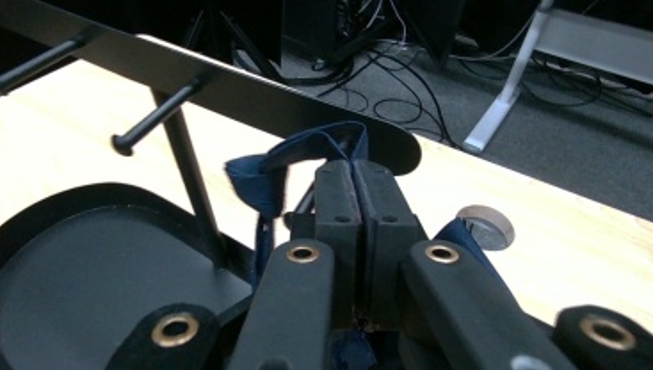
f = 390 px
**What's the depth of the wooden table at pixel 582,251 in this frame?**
Around 32cm.

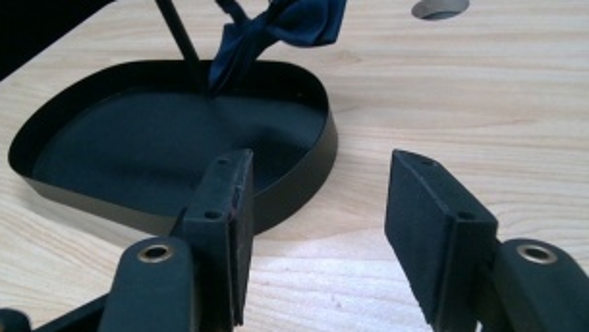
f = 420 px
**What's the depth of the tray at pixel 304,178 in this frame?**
Around 24cm.

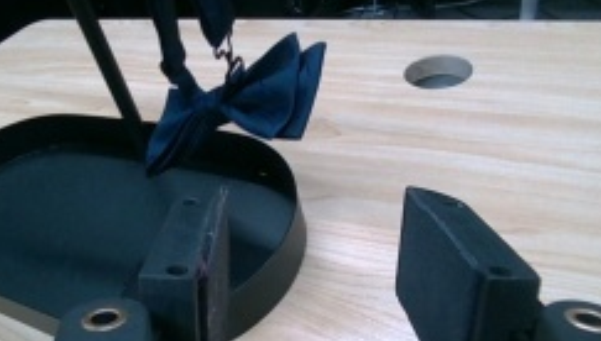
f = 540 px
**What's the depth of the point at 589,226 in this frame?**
Around 27cm.

